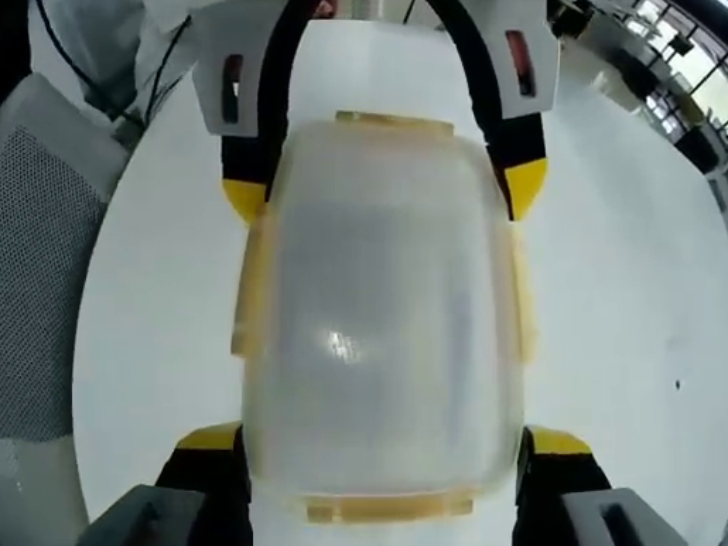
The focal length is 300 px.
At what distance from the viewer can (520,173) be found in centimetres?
10.5

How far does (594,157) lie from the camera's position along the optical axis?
27.1 cm

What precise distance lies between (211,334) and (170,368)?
0.04m

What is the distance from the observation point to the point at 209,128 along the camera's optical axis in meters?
0.09

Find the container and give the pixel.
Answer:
[380,314]

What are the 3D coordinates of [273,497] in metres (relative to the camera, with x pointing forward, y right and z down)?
(0.139, -0.057, 0.135)

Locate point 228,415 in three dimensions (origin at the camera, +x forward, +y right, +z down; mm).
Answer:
(153, -83, 84)

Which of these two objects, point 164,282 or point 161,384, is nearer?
point 161,384

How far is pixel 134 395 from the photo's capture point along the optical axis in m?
0.15

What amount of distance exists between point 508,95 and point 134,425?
0.27m

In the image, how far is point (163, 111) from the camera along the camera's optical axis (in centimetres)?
23.8

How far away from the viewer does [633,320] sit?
0.655 ft

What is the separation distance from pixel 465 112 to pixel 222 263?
0.26m

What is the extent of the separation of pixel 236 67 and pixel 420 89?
245mm

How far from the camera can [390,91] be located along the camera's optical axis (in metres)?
0.26

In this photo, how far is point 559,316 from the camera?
0.633 ft

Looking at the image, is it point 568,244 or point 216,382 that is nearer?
point 216,382

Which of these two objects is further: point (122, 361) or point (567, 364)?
point (567, 364)
